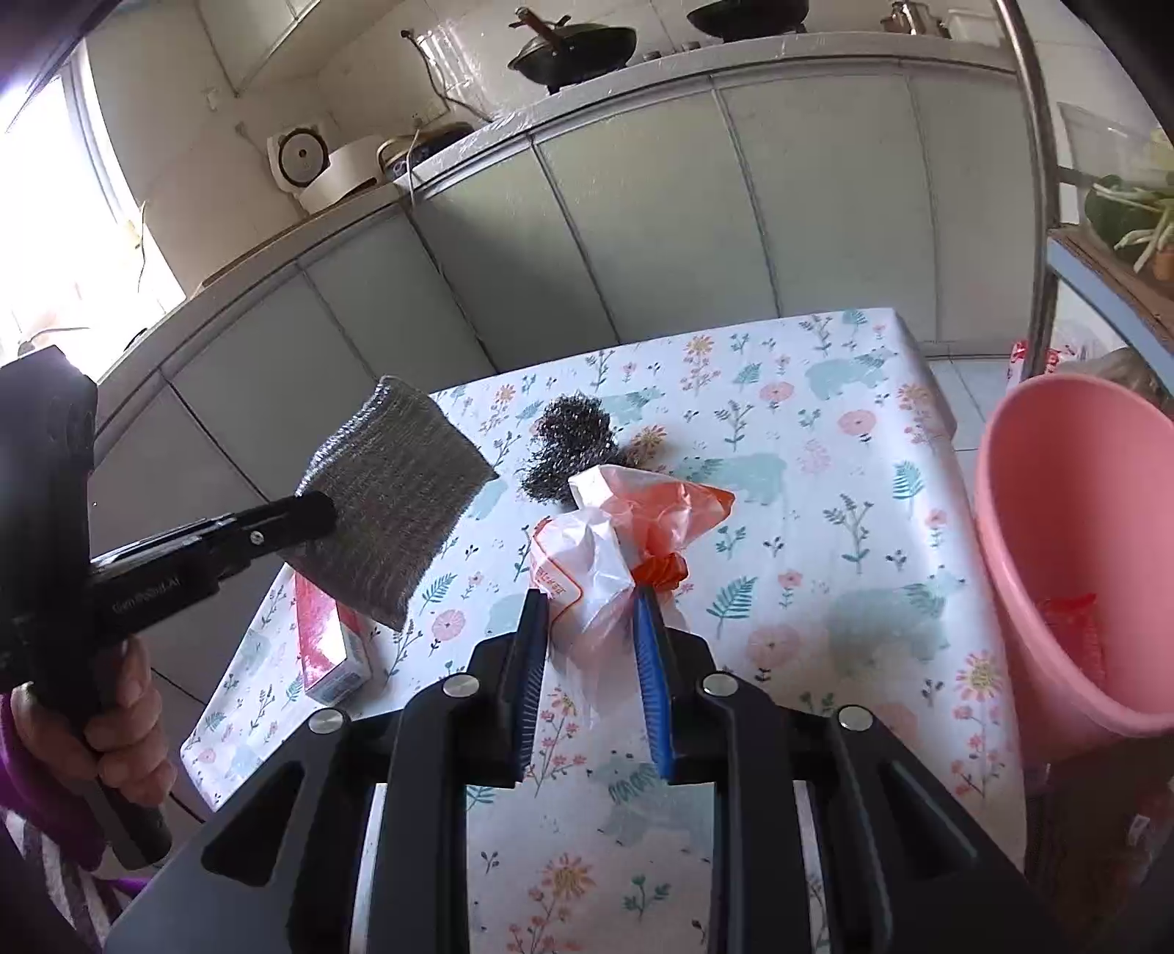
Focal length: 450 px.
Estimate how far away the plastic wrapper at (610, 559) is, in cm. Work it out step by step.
Physical span ≈ 6.8 cm
Edges: (554, 665), (657, 473)
Apparent span = √((657 − 554)² + (665 − 473)²) = 218 px
Distance from the camera = focal length × physical span ÷ apparent span = 450 × 6.8 ÷ 218 = 14.0 cm
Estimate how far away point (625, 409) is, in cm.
31.8
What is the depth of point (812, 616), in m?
0.167
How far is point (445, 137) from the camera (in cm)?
88.3
